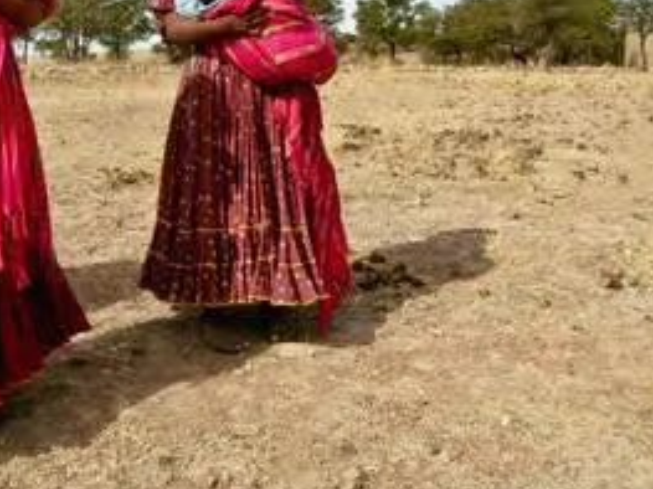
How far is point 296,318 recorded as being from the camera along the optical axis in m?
4.37

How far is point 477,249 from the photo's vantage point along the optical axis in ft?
19.4

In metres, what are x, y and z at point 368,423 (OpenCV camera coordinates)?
(0.14, 0.68, 3.32)

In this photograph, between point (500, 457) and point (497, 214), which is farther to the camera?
point (497, 214)

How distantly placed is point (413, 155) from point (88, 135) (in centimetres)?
559

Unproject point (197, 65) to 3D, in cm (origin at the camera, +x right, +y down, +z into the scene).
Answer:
(-68, -94, 397)

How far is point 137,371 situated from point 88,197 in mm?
4191

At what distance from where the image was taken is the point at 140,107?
17.0 m

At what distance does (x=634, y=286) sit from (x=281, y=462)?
9.68ft

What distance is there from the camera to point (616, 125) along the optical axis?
44.1 ft

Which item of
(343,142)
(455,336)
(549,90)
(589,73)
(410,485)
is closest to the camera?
(410,485)

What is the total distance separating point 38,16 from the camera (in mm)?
2822

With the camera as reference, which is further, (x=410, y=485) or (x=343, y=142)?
(x=343, y=142)

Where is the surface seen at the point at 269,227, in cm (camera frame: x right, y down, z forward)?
(-31, -11, 402)

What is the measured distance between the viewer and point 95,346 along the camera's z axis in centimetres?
400

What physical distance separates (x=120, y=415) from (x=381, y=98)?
1740 centimetres

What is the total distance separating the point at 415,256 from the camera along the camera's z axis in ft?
18.9

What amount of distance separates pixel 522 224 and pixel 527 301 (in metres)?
1.93

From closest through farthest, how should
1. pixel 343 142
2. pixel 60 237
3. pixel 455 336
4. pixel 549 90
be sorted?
pixel 455 336 → pixel 60 237 → pixel 343 142 → pixel 549 90

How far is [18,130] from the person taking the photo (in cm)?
277

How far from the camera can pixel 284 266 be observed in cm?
401

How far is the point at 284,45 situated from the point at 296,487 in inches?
80.4

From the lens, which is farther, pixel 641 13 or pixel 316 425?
pixel 641 13
